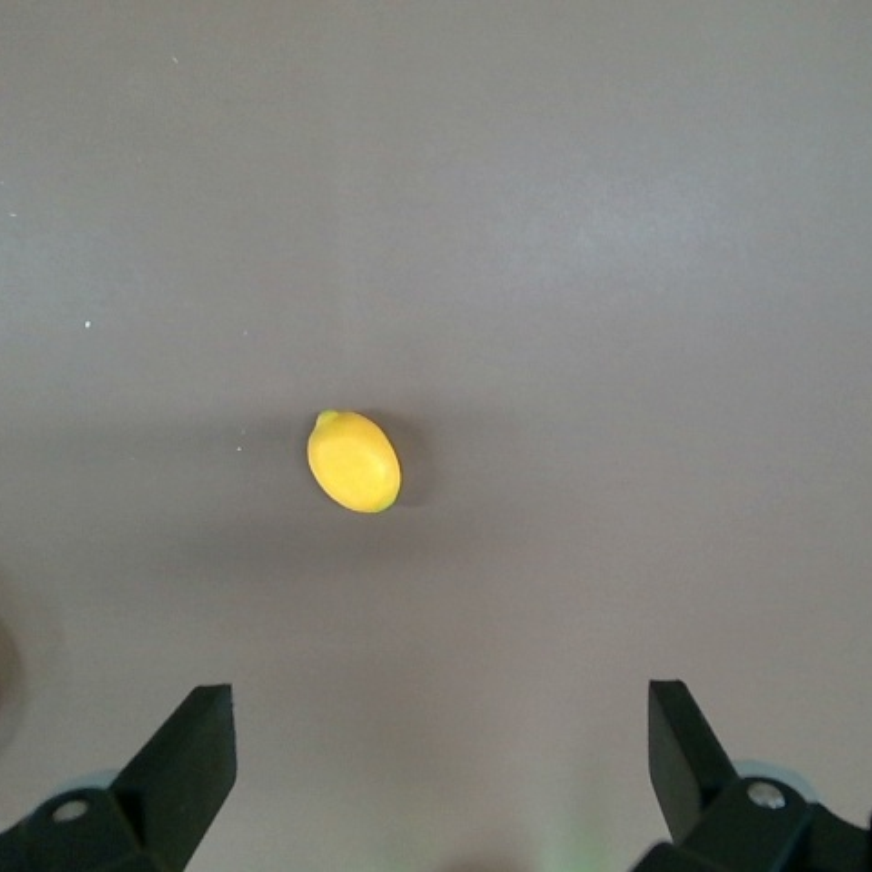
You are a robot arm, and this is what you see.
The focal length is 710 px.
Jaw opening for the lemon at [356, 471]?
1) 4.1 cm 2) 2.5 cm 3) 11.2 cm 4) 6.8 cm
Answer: 4) 6.8 cm
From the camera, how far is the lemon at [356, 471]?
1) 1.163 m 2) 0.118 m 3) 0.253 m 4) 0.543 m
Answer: 4) 0.543 m
